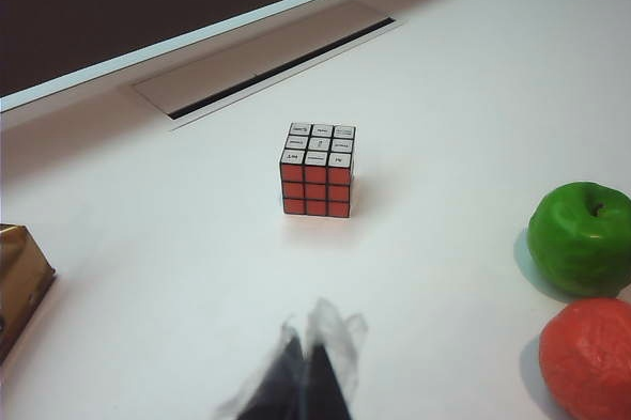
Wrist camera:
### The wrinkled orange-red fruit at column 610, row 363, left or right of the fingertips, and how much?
right 14.3 centimetres

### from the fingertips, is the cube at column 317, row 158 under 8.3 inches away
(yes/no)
no

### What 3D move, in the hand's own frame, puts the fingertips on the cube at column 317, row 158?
left 2.1 centimetres, then down 10.4 centimetres, then forward 27.5 centimetres

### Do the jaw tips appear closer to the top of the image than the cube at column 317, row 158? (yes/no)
no

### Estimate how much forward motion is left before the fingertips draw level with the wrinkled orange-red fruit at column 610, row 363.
10.9 centimetres

